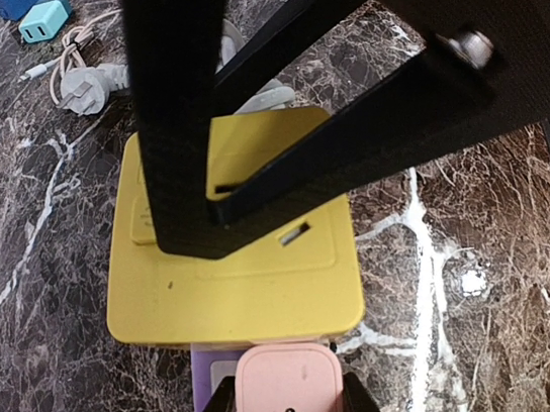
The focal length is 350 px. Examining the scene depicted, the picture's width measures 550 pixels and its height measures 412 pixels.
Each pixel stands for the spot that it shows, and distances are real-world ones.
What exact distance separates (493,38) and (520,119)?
16 millimetres

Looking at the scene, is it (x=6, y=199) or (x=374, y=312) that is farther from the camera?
(x=6, y=199)

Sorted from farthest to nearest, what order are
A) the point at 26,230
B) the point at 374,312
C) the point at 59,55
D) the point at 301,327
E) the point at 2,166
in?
1. the point at 59,55
2. the point at 2,166
3. the point at 26,230
4. the point at 374,312
5. the point at 301,327

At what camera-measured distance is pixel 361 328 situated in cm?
15.2

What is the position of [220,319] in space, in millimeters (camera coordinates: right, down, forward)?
(-11, 24, 70)

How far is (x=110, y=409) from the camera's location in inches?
5.41

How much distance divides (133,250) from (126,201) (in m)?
0.01

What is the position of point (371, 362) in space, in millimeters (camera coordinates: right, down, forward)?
(44, 72, 145)

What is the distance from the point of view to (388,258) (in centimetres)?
16.6

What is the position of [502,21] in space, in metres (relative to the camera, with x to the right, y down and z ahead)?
(0.025, -0.020, 0.029)

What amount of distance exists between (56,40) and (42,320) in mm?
259

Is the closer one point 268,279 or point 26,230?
point 268,279

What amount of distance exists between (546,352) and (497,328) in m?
0.04

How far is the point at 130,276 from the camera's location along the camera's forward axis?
0.07 metres

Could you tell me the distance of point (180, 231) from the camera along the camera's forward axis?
6.3cm

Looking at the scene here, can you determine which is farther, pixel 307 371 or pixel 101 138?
pixel 101 138

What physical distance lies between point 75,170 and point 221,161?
15.9cm

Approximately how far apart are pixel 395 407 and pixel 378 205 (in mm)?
103

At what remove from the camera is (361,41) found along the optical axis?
0.771ft

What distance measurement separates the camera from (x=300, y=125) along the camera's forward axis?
0.09 m

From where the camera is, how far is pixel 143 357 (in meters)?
0.15

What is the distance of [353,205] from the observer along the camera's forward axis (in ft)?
0.59

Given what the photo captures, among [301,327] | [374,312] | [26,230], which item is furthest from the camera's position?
[26,230]
